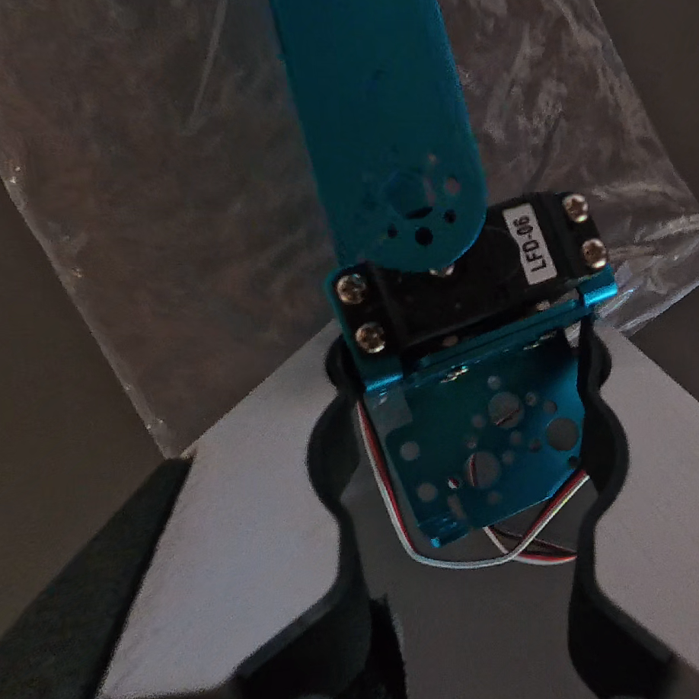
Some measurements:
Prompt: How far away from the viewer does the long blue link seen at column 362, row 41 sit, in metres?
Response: 0.11 metres

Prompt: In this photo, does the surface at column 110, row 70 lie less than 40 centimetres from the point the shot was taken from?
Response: yes

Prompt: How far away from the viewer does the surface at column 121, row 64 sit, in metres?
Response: 0.18 metres

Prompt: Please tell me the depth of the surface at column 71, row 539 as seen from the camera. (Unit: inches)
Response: 7 inches

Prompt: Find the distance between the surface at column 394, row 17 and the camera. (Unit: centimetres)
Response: 10 centimetres

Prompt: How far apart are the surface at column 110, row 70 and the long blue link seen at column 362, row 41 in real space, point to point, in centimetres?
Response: 10 centimetres

